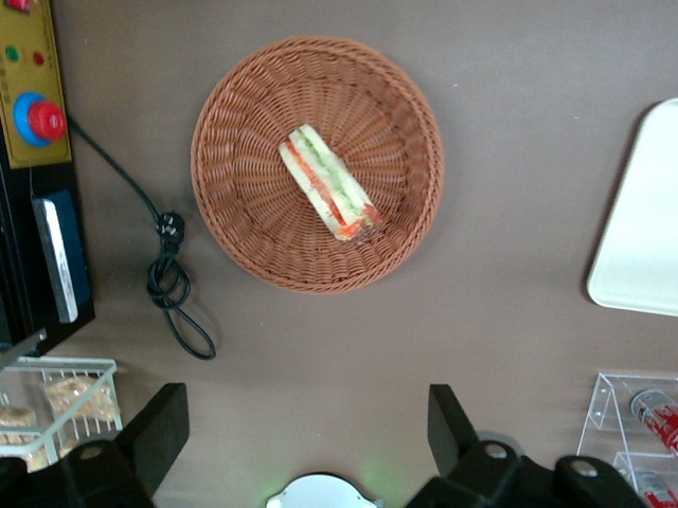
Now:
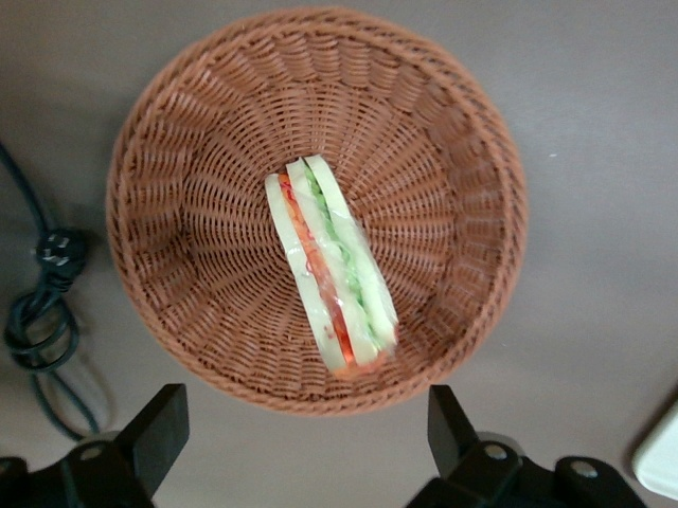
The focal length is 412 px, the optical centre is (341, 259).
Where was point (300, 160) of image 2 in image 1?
[296, 130]
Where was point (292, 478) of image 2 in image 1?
[348, 357]
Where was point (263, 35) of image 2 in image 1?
[256, 64]
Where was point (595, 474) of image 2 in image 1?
on the gripper
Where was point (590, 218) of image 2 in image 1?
[494, 119]
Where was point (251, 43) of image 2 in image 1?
[251, 70]
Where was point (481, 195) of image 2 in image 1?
[409, 122]
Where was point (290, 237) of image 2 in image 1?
[299, 173]
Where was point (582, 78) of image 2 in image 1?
[456, 32]
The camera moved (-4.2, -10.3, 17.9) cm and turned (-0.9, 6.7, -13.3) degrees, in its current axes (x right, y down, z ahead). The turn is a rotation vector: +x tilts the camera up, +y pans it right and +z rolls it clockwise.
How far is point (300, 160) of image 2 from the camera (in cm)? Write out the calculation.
Same point in image 1: (296, 130)
Lens distortion: small
Corrected for the turn = (296, 130) rotated by (0.9, -6.7, 13.3) degrees = (279, 108)
Parallax in y = 108 - 160 = -52 px
Pixels from centre = 108 - 259 = -151 px
Depth = (focal length × move down - pixels from centre × move ahead) / parallax = (412 × (-10.3) - (-151) × 17.9) / (-52) = (-4243.6 - (-2702.9)) / (-52) = -1540.7 / (-52) = 29.6 cm
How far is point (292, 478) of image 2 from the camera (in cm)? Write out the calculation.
Same point in image 1: (348, 357)
Lens distortion: small
Corrected for the turn = (348, 357) rotated by (0.9, -6.7, 13.3) degrees = (278, 344)
Parallax in y = 344 - 478 = -134 px
Pixels from centre = 344 - 259 = 85 px
Depth = (focal length × move down - pixels from centre × move ahead) / parallax = (412 × (-10.3) - 85 × 17.9) / (-134) = (-4243.6 - 1521.5) / (-134) = -5765.1 / (-134) = 43.0 cm
